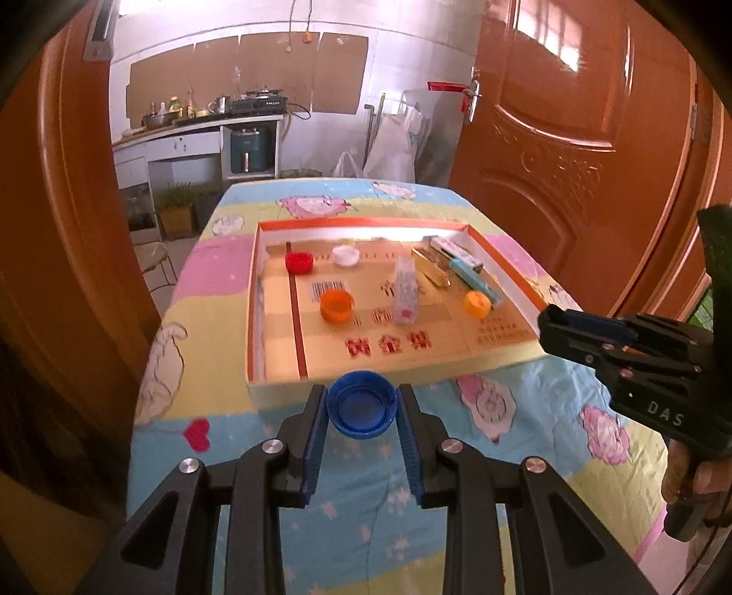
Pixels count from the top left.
Prompt: What width must the gripper clear to close on the orange cap at [336, 302] in meters?
Response: A gripper closing on the orange cap at [336, 302] needs an opening of about 0.029 meters.

Prompt: How far do you reckon the blue cap at [362, 399] is from the red cap at [298, 263] in meters?
Response: From the blue cap at [362, 399] to the red cap at [298, 263] it is 0.193 meters.

